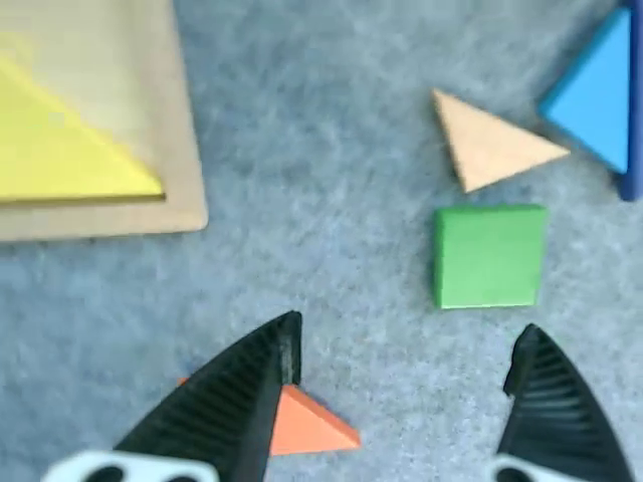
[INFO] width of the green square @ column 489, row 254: 4 cm
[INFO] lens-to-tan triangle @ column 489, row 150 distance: 14 cm
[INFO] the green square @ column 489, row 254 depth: 15 cm
